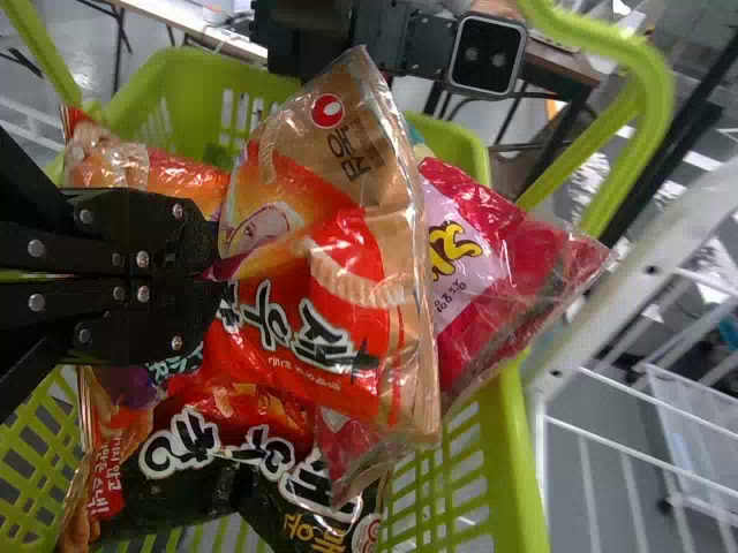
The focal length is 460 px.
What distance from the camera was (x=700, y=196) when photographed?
0.175 meters

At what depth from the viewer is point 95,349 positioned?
12.4 centimetres

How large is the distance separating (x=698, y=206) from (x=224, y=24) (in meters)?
1.270

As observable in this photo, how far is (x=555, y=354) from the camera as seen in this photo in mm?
233

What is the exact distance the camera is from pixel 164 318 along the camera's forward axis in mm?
146

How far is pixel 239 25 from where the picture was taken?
118.5 centimetres

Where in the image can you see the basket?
(506, 460)

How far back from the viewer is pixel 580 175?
3230 millimetres

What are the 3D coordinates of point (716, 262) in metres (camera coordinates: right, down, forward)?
(2.132, -0.074, 2.802)

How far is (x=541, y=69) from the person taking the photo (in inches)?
38.54

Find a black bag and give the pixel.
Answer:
(218, 464)

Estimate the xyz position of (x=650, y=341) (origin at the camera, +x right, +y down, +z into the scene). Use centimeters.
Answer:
(119.6, 29.4, 194.9)

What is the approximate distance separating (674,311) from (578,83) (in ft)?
5.606

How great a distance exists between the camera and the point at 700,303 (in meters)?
2.325

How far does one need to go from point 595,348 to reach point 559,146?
0.992m

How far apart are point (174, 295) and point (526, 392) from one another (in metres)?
0.191
